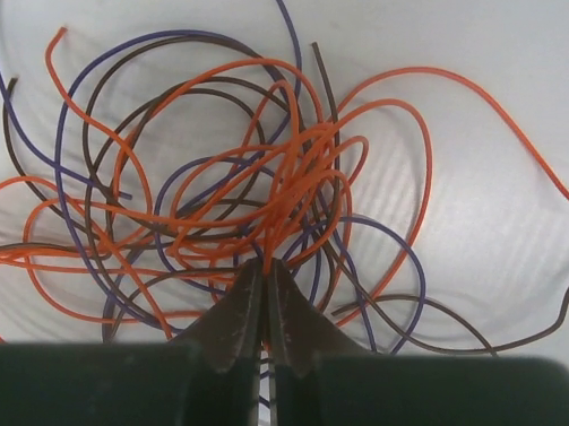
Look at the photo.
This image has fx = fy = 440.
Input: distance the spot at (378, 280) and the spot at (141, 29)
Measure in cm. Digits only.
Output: 13.4
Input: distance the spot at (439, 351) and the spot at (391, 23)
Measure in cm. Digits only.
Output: 12.9
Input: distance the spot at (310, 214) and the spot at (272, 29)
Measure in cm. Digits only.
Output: 7.1
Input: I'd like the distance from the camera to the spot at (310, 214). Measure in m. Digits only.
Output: 0.167
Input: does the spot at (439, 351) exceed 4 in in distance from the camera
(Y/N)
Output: Y
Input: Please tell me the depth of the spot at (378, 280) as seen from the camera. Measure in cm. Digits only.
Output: 17.5
